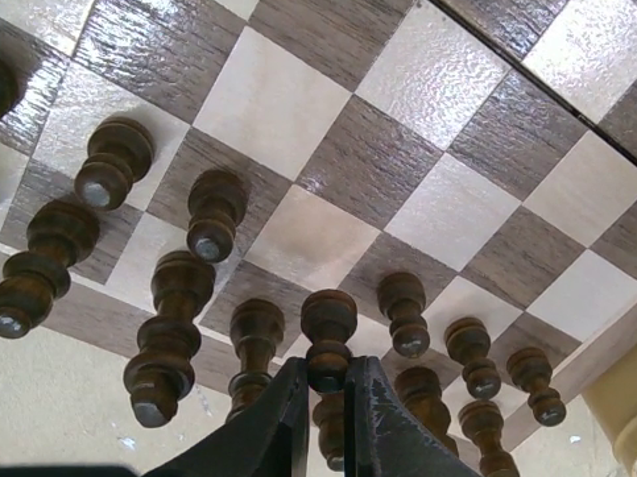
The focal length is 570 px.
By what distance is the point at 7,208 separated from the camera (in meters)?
0.161

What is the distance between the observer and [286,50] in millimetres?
141

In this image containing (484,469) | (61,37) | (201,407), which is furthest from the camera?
(201,407)

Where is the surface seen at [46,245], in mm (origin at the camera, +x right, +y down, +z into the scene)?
(-68, 2, 149)

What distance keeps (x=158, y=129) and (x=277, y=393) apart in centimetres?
7.7

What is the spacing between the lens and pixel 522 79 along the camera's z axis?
0.481 ft

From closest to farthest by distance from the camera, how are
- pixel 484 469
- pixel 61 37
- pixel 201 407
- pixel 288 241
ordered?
pixel 61 37, pixel 288 241, pixel 484 469, pixel 201 407

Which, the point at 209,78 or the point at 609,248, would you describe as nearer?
the point at 209,78

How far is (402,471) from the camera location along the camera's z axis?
7.3 cm

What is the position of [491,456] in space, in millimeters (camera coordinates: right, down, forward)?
(62, 79, 195)

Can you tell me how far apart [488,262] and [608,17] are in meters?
0.076

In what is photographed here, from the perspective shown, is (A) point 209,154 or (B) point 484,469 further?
(B) point 484,469

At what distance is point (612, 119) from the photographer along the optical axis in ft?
0.501

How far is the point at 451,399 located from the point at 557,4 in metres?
0.140

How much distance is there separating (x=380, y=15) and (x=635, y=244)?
0.110 m

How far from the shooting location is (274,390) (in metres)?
0.113

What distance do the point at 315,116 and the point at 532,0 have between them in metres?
0.060

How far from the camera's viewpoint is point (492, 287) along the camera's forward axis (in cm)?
18.2

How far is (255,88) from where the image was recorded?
0.146 metres

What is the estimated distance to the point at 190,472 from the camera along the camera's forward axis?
0.241 ft

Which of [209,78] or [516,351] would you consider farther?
[516,351]

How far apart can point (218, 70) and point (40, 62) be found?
0.041 metres

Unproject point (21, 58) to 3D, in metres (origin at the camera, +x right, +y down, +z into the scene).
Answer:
(-0.069, -0.042, 0.141)
